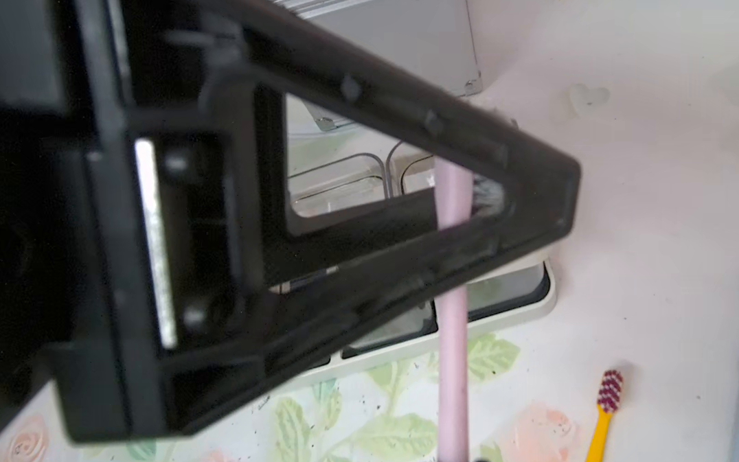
Measured point to point, the surface at (522, 441) and the surface at (449, 71) are 276 millimeters apart.
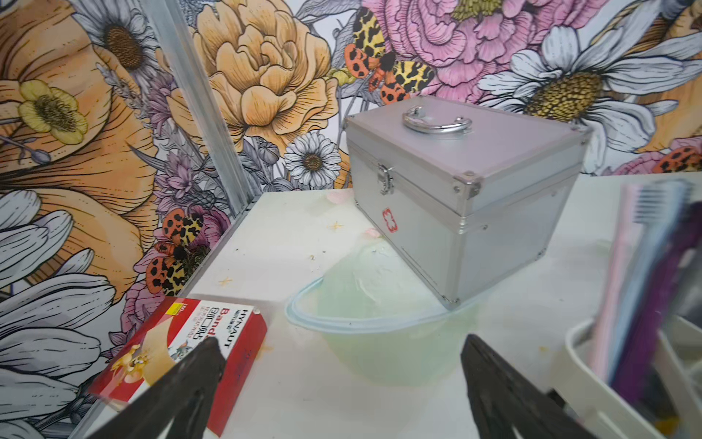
Measured point to point, the surface at (167, 393) and the surface at (325, 353) are 229 millimeters apart.
